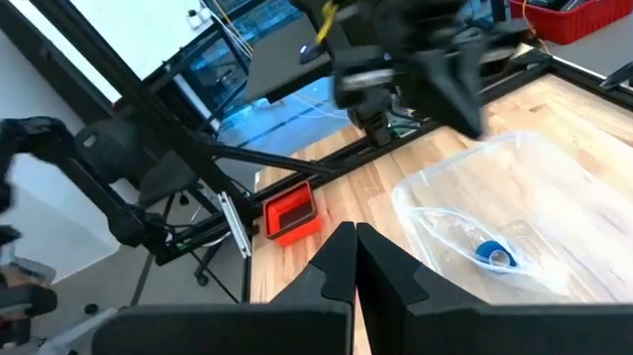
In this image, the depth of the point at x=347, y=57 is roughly 265 millimeters.
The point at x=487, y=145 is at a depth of 609 millimeters.
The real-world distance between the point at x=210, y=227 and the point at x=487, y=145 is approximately 661 millimeters.
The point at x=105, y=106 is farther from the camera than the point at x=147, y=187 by 617 millimeters.
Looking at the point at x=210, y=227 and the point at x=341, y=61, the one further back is the point at x=210, y=227.
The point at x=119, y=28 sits 2490 millimeters from the camera.
